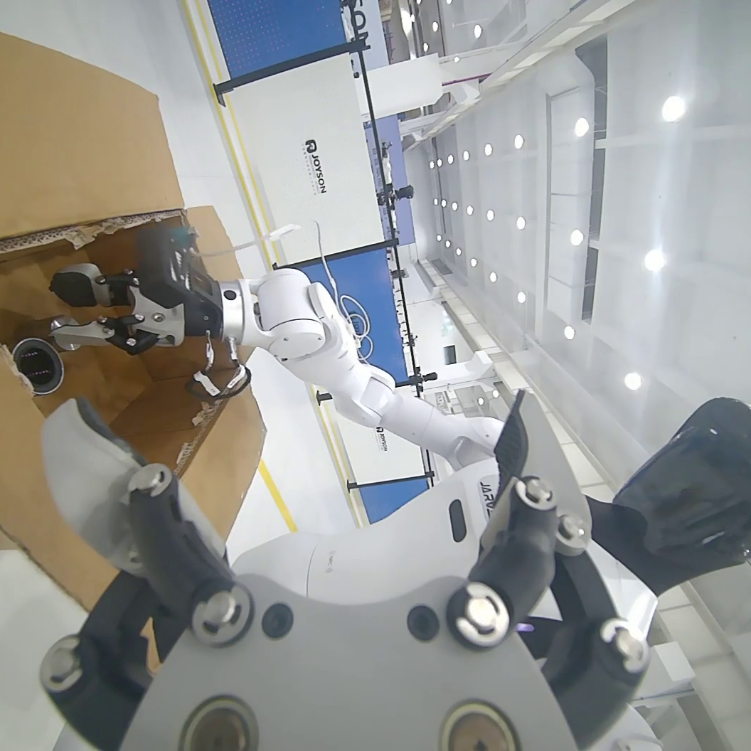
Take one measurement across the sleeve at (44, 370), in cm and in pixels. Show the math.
True span ≈ 4.9 cm
Edge pixels: (23, 340), (57, 389)
Span in pixels = √((57 − 23)² + (389 − 340)²) = 60 px
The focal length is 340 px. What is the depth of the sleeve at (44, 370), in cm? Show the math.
Depth = focal length × true span / span in pixels = 340 × 4.9 / 60 = 27.8 cm
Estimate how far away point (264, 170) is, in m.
2.694
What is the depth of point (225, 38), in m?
2.242
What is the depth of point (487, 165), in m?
6.928
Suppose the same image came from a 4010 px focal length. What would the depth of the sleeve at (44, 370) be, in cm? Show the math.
Depth = focal length × true span / span in pixels = 4010 × 4.9 / 60 = 327.5 cm
